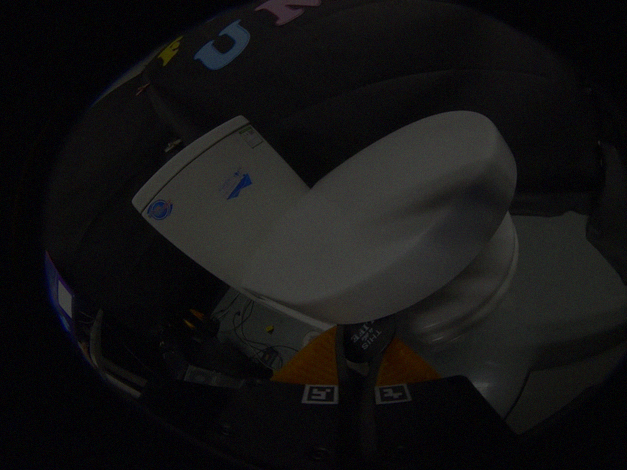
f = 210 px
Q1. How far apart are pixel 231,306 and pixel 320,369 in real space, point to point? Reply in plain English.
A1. Somewhere around 1320 mm.

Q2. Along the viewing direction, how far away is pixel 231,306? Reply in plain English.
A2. It's roughly 1217 mm from the lens.

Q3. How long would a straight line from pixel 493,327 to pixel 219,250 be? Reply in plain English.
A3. Approximately 580 mm.

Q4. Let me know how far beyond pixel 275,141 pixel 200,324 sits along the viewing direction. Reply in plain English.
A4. Pixel 200,324 is farther by 358 mm.

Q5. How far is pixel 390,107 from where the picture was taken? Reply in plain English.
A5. Approximately 455 mm.

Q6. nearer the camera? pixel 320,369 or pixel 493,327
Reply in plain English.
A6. Should be pixel 320,369.

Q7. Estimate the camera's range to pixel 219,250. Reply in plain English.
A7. 403 mm or so.

